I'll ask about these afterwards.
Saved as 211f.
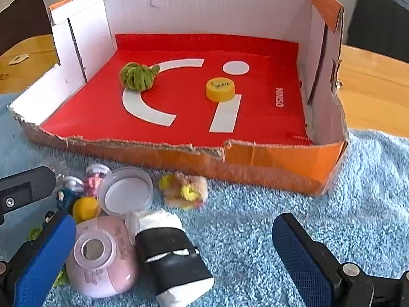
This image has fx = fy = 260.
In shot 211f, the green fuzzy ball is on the left.
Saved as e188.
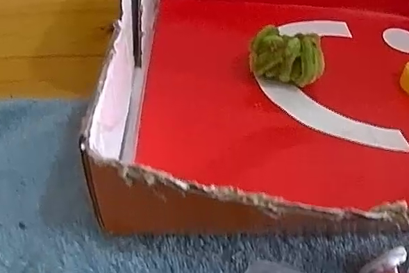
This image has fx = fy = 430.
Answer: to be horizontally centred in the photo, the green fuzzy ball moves left.
